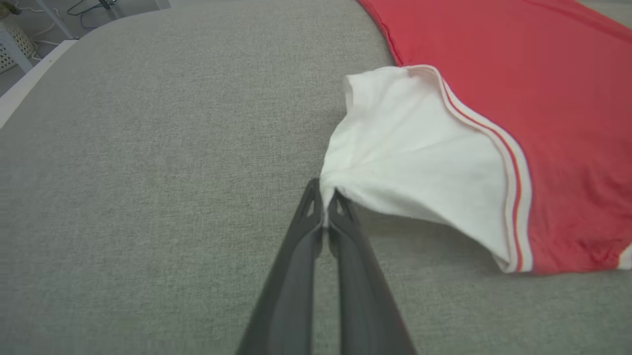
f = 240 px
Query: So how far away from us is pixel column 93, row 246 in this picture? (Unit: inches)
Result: 5.5 in.
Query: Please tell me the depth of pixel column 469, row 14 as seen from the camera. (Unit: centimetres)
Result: 27.0 cm.
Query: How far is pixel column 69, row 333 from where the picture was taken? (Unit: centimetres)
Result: 11.9 cm.
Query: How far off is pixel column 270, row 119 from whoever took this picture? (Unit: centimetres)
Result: 18.6 cm.
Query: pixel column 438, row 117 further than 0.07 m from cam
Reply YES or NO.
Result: YES.
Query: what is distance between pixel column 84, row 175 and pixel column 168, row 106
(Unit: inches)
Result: 3.1 in.
